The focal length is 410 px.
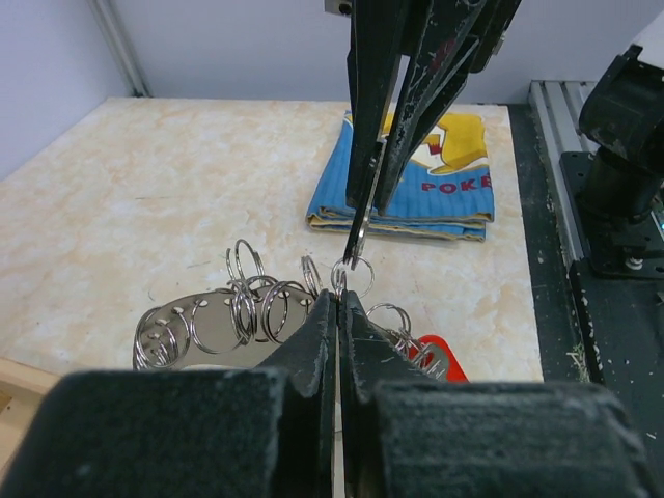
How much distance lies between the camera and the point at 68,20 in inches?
25.97

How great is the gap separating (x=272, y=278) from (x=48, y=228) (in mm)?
321

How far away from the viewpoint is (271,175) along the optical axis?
0.528 metres

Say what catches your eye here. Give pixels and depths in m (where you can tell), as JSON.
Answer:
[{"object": "blue picture book", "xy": [415, 176], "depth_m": 0.478}, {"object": "thin silvery metal keyring", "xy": [208, 330]}, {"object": "beige marbled tabletop", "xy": [156, 187], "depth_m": 0.533}]

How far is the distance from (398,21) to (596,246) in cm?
34.9

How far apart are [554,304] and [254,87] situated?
631 mm

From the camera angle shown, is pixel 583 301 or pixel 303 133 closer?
pixel 583 301

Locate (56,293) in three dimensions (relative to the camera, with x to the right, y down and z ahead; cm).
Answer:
(-29.0, 4.5, 41.4)

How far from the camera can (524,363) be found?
32.0 cm

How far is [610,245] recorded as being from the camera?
0.377 meters

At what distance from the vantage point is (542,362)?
33.4 centimetres

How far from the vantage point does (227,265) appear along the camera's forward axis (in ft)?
1.353

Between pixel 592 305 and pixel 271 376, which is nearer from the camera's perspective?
pixel 271 376

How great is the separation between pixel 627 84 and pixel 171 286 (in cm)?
44.7

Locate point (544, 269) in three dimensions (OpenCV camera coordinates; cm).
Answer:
(20.7, 2.0, 40.4)

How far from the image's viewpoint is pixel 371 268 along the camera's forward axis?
0.402 metres

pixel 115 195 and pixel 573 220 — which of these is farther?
pixel 115 195

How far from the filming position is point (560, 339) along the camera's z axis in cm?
34.9
